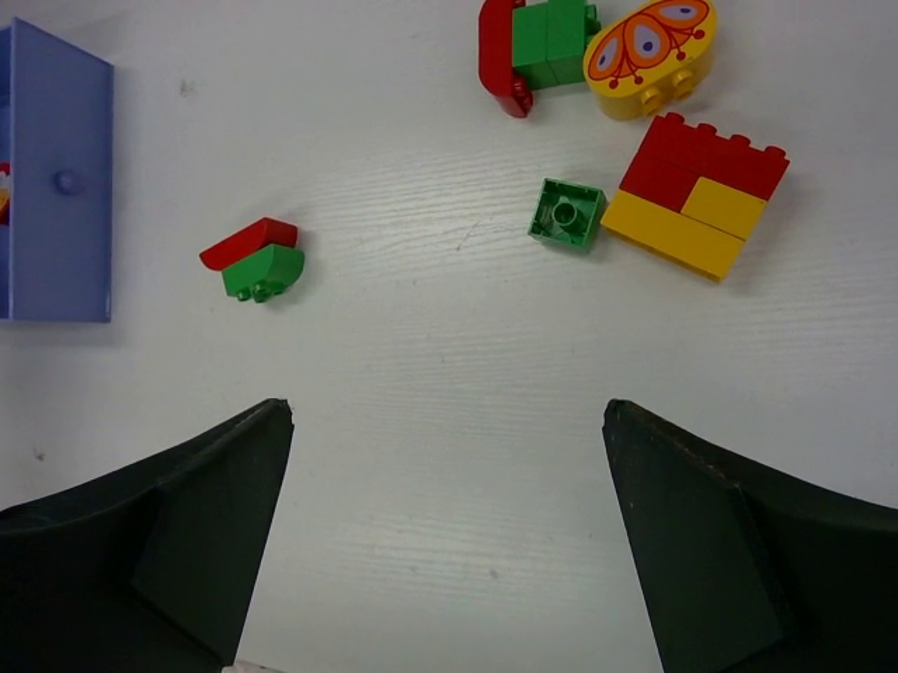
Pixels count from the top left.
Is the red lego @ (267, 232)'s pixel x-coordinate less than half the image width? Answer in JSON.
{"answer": "yes"}
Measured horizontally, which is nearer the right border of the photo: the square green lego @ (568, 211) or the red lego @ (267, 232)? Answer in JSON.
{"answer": "the square green lego"}
